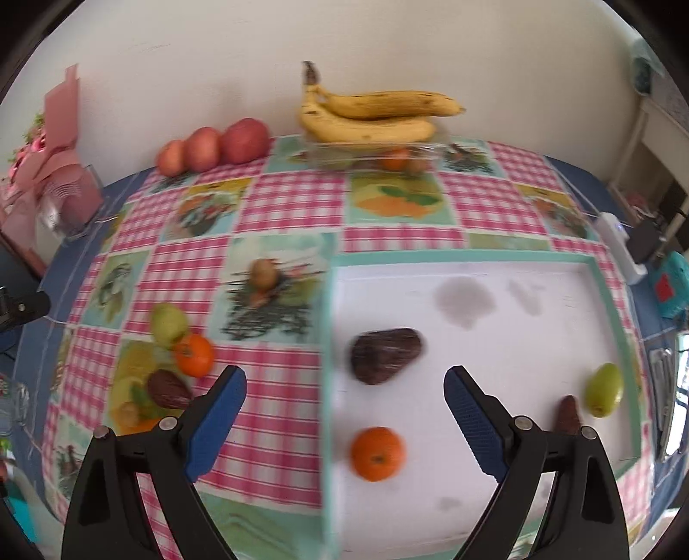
Q: Say the depth of the dark avocado seen at <384, 356>. Answer in centimeters. Return JSON.
A: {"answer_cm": 16.0}
Q: Measure how far the white tray seen at <517, 328> and the surface at <517, 177> are from each other. Answer in centimeters. Return JSON.
A: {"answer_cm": 26.3}
Q: how far between the dark avocado seen at <384, 356> and the kiwi seen at <264, 272>
Answer in centimeters. Return JSON.
A: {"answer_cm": 12.2}
Q: The surface at <271, 488> and the surface at <285, 200>: distance? Answer in centimeters. Return JSON.
A: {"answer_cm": 28.1}
